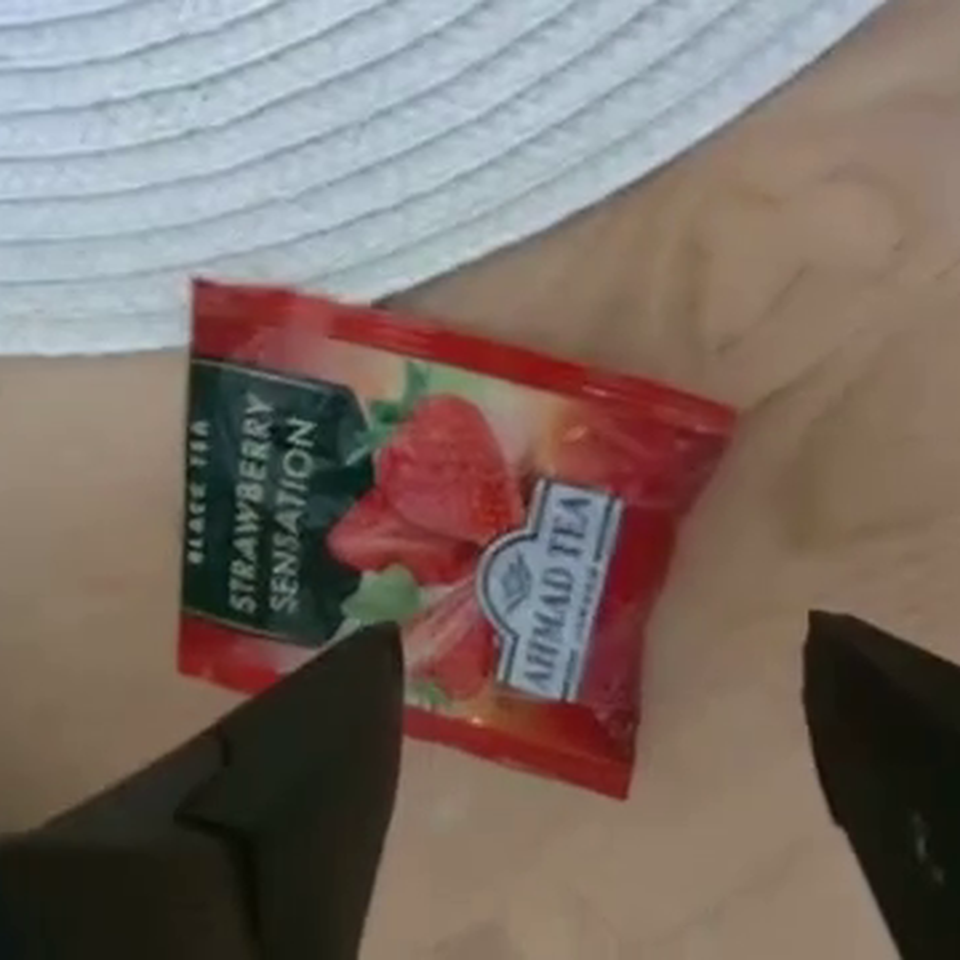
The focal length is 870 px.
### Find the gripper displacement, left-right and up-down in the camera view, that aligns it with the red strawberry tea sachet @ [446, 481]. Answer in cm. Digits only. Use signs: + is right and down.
[-2.0, -1.5]

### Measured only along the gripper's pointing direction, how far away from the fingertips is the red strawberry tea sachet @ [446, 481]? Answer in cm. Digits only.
1.7

